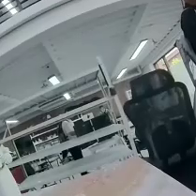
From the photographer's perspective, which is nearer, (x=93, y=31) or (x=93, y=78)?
(x=93, y=78)

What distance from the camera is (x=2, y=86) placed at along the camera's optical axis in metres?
3.037

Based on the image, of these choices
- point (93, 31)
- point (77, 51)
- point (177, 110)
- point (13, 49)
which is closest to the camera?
point (177, 110)

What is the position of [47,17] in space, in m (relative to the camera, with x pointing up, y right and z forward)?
(1.184, -0.638, 1.899)

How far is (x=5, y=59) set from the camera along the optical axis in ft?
6.298

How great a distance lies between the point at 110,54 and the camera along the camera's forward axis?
433.4 centimetres

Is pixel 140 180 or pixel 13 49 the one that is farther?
pixel 13 49

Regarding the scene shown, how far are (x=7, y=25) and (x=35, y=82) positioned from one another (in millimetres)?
2180

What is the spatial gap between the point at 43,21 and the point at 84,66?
2.476 meters

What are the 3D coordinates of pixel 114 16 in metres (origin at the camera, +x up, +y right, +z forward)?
(1.558, 0.383, 2.765)

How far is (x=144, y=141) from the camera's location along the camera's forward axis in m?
1.006

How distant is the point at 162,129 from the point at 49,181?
1609mm

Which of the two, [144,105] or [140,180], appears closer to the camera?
[140,180]

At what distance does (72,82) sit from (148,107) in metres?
1.228

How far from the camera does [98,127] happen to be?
2.586 meters

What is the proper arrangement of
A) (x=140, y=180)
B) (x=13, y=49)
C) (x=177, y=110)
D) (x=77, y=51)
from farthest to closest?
(x=77, y=51) → (x=13, y=49) → (x=177, y=110) → (x=140, y=180)

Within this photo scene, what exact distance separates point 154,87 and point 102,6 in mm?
1492

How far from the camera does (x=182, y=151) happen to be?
100.5cm

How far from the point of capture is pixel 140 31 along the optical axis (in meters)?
3.656

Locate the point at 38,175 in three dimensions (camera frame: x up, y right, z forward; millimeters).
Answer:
(-1345, -992, 2052)

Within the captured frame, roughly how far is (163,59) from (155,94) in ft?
14.847

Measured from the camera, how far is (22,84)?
137.74 inches

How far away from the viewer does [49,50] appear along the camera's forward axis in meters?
2.502
